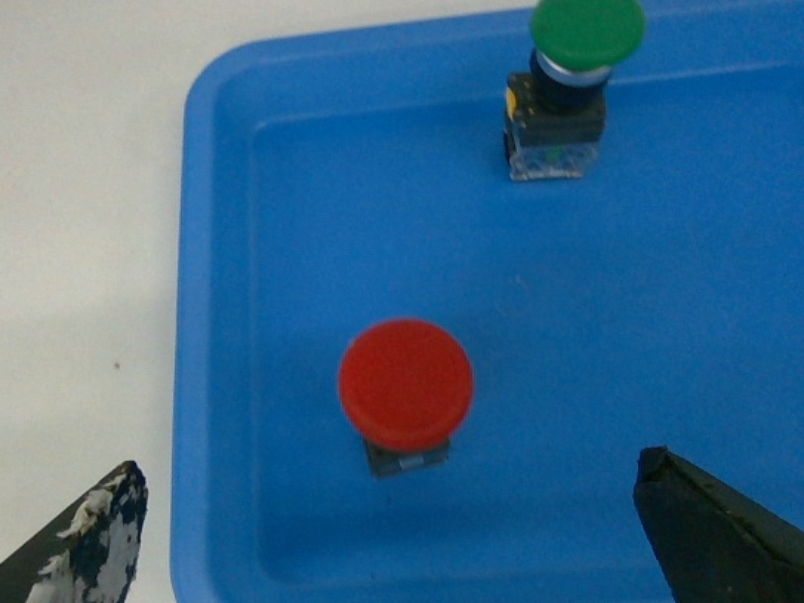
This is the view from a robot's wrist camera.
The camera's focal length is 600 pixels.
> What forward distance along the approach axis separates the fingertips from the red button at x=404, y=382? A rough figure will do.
6cm
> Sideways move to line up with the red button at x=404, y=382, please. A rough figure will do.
Right 1cm
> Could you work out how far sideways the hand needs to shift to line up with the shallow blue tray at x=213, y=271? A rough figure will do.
Left 6cm
